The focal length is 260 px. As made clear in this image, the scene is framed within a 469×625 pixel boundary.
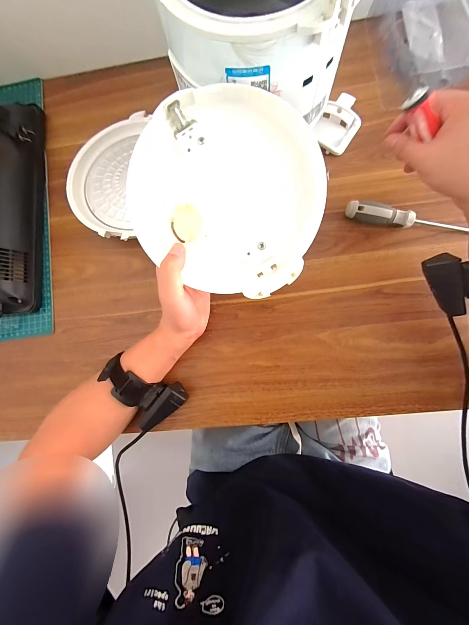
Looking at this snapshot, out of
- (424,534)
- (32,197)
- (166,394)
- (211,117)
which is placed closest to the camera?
(424,534)

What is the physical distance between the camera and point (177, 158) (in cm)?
28.0

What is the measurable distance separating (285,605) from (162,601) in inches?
3.89

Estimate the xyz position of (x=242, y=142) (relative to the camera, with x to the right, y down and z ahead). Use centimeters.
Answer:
(0.8, -18.8, 28.3)

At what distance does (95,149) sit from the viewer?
40.4cm

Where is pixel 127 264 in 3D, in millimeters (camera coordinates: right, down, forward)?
(-166, -75, 397)

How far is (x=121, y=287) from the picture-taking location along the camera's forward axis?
393mm

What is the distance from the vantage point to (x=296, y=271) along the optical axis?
0.27m

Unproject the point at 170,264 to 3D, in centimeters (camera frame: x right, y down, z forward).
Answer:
(-6.6, -4.9, 26.2)

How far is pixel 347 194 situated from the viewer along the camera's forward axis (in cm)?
37.5

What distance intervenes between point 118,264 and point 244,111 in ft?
0.88

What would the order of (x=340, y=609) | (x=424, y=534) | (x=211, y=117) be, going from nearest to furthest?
(x=340, y=609) → (x=424, y=534) → (x=211, y=117)

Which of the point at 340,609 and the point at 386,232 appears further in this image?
the point at 386,232

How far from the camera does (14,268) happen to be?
388 millimetres

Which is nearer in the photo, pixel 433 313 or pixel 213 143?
pixel 213 143

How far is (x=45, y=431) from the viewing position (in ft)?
1.02

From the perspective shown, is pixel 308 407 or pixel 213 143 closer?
pixel 213 143

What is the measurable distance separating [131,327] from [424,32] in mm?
614

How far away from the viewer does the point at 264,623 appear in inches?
6.26

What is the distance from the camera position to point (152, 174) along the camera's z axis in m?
0.28

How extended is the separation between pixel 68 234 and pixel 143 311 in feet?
0.61

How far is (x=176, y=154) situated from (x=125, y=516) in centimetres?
50.5

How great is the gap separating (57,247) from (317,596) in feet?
1.69
